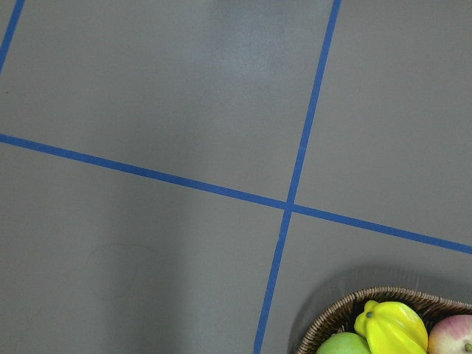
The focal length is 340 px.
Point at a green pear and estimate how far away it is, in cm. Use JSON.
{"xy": [344, 342], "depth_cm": 38.6}
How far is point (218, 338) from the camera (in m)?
0.420
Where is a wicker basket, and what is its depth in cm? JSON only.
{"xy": [338, 318], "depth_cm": 41.5}
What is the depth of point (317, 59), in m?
0.455
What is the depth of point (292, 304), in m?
0.430
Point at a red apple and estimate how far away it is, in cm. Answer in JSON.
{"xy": [451, 335], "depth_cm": 38.4}
